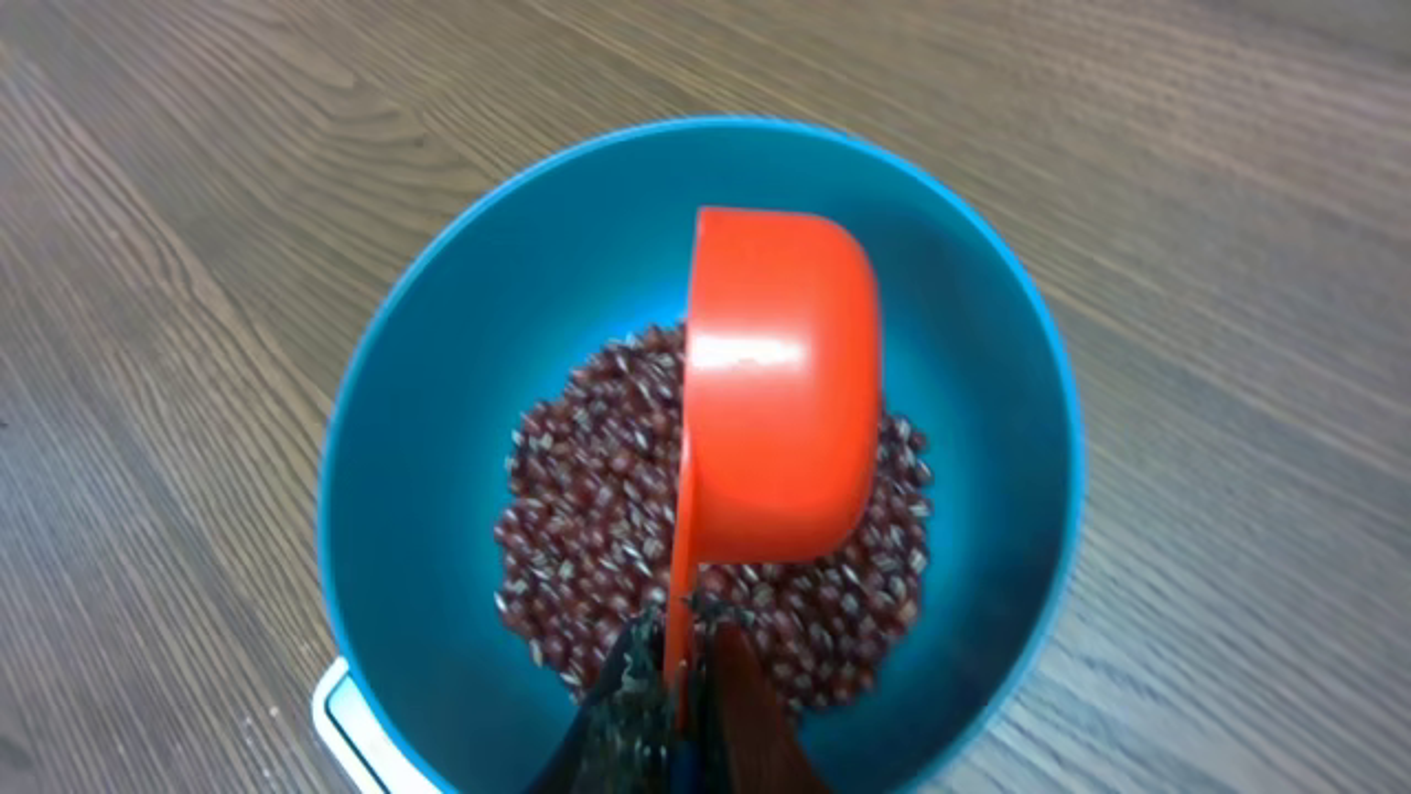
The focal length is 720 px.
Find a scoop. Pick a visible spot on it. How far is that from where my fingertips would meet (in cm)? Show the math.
Where the fingertips would meet: at (698, 657), depth ≈ 9.5 cm
Scoop: at (781, 398), depth ≈ 10.1 cm
Ahead = object depth - fingertip depth = 10.1 - 9.5 = 0.6 cm
Right of the fingertips ≈ 1.2 cm
Down from the fingertips ≈ -3.4 cm
Distance = √(ahead² + right² + down²) = √(0.6² + 1.2² + (-3.4)²) = 3.7 cm
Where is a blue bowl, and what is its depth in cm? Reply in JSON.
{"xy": [556, 267], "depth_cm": 21.0}
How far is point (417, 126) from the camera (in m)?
0.356
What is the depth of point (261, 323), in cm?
32.5
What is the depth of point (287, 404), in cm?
30.4
